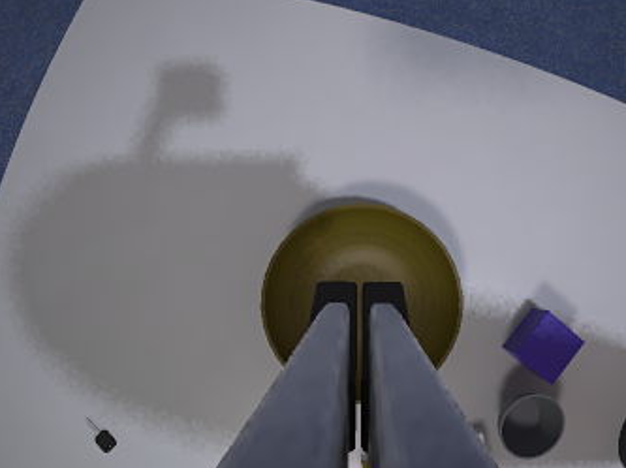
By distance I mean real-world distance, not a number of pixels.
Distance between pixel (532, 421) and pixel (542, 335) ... 0.089 m
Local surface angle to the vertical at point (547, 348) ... 90 deg
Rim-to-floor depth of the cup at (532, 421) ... 0.035 m
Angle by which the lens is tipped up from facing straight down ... 9 deg
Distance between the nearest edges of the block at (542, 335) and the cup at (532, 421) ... 0.010 m
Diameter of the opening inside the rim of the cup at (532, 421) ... 0.051 m
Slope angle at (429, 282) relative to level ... 43 deg
